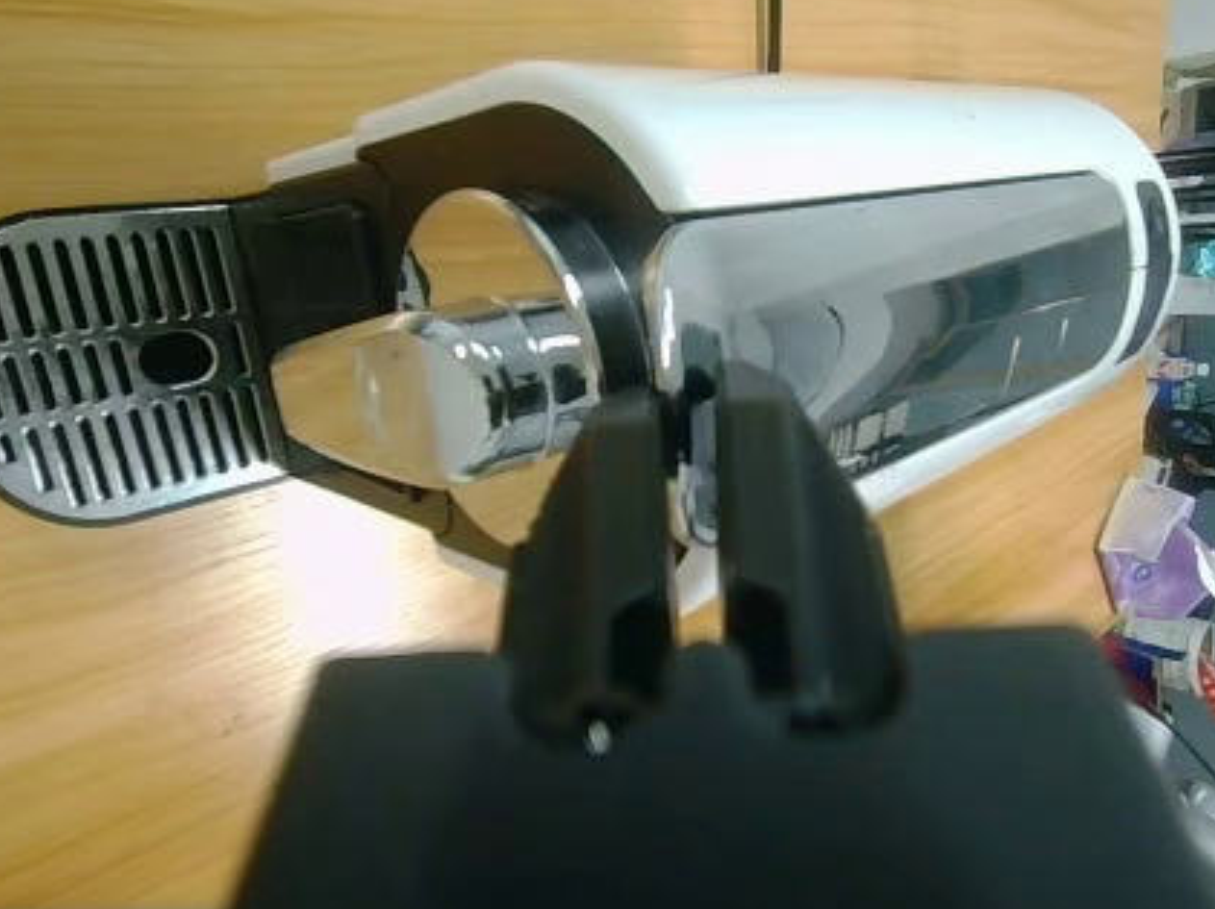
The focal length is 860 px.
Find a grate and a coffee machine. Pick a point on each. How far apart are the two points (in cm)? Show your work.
Grate: at (90, 336), depth ≈ 22.7 cm
Coffee machine: at (393, 327), depth ≈ 13.4 cm
Gap in the image plane ≈ 11.1 cm
Depth gap = 22.7 − 13.4 = 9.3 cm
Distance = √(gap in the image plane² + depth gap²) = √(11.1² + 9.3²) = 14.5 cm
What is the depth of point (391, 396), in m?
0.139
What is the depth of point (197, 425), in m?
0.249
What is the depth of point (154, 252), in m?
0.234
